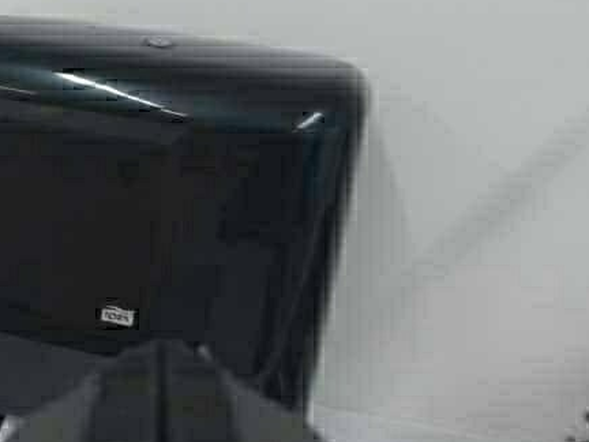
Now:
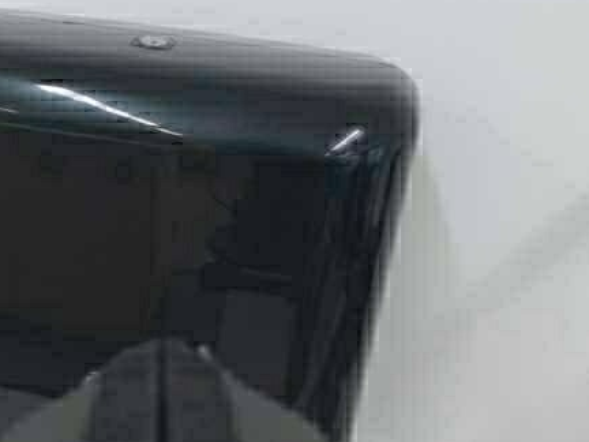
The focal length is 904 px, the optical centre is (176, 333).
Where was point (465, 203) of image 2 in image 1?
[415, 183]
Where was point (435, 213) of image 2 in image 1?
[391, 191]
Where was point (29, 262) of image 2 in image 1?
[59, 216]
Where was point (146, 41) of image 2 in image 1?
[153, 41]
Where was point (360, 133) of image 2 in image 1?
[320, 114]
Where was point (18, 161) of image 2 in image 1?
[52, 135]
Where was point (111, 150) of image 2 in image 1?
[126, 127]
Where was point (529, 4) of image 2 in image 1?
[464, 20]
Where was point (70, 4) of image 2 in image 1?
[92, 15]
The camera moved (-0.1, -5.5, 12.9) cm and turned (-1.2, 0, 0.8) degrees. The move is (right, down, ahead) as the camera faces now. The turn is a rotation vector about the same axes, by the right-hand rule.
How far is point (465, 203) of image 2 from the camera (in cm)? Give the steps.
Same point in image 1: (415, 183)
Lens distortion: small
Without the rotation = (415, 183) rotated by (1.2, 0, -0.8) degrees = (414, 160)
Parallax in x = 414 - 465 = -51 px
Pixels from centre = 414 - 176 = 238 px
Depth = (focal length · move right - pixels from centre · move ahead) / parallax = (904 · (-0.1) - 238 · 12.9) / (-51) = (-90.4 - 3070.2) / (-51) = -3160.6 / (-51) = 62.0 cm
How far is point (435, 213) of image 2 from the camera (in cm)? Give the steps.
Same point in image 1: (391, 191)
Lens distortion: small
Without the rotation = (391, 191) rotated by (1.2, 0, -0.8) degrees = (390, 169)
Parallax in x = 390 - 435 = -45 px
Pixels from centre = 390 - 176 = 214 px
Depth = (focal length · move right - pixels from centre · move ahead) / parallax = (904 · (-0.1) - 214 · 12.9) / (-45) = (-90.4 - 2760.6) / (-45) = -2851 / (-45) = 63.4 cm
